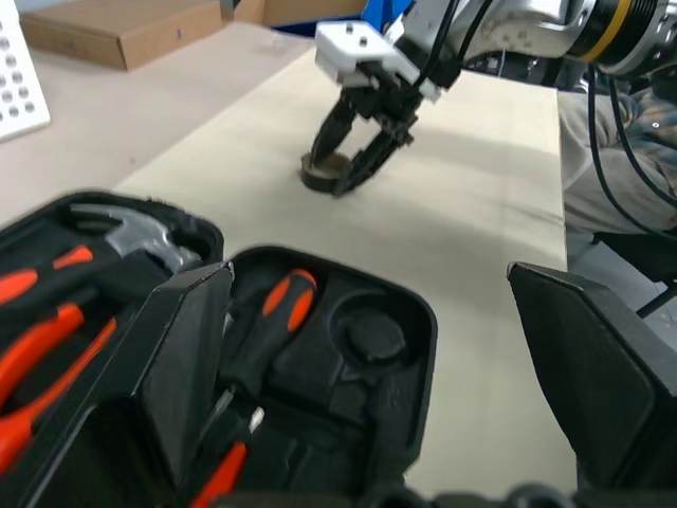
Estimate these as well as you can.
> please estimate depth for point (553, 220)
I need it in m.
Somewhere near 0.379 m.
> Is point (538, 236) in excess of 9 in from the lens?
Yes
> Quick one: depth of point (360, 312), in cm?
It's about 25.7 cm away.
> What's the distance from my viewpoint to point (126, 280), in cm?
It's 24.6 cm away.
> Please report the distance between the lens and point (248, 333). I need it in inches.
9.0 in, roughly.
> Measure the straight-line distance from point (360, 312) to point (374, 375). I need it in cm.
The distance is about 4.4 cm.
